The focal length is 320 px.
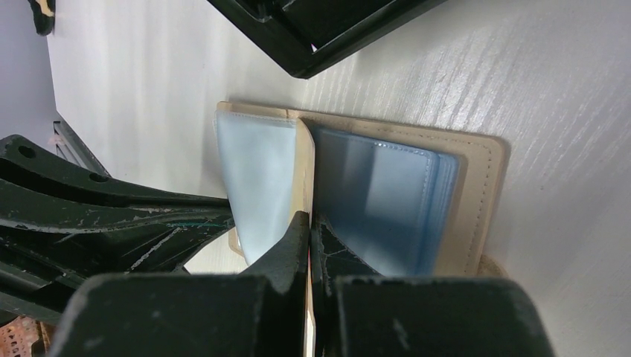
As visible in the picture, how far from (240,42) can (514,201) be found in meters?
0.16

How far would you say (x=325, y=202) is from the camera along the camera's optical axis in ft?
0.53

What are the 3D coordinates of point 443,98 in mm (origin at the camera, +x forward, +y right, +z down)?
(115, 46, -29)

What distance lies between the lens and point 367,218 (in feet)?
0.47

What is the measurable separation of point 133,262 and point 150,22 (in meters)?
0.19

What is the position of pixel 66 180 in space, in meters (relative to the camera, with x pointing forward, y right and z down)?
(0.161, -0.125, 0.000)

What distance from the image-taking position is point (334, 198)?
15.7 cm

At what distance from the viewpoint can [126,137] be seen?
0.34 metres

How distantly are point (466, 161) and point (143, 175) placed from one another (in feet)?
1.02

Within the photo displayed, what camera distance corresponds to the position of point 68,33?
41.7 centimetres

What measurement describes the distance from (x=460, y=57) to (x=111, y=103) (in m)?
0.37

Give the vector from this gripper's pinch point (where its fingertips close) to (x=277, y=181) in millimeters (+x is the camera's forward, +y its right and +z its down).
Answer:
(28, -18, -16)

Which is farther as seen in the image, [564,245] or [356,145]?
[356,145]

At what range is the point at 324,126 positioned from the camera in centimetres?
15.3

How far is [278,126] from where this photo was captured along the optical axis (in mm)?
167

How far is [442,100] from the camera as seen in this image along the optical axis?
0.12 meters

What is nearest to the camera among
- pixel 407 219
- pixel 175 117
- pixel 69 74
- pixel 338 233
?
pixel 407 219

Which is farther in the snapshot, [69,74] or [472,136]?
[69,74]

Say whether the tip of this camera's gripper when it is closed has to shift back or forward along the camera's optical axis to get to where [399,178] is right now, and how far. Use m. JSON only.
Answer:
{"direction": "back", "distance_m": 0.020}

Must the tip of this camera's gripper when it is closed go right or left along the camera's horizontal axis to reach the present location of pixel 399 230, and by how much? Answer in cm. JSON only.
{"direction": "right", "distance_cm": 3.8}

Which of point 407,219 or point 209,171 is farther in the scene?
point 209,171

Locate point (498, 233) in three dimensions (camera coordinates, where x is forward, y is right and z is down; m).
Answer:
(0.110, 0.064, 0.019)

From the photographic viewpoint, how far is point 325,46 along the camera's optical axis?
0.11m

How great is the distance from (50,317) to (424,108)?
201 millimetres

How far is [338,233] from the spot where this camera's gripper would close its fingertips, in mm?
20

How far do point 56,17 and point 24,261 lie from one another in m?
0.45

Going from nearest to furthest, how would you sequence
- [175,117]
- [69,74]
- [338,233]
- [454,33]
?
1. [454,33]
2. [338,233]
3. [175,117]
4. [69,74]
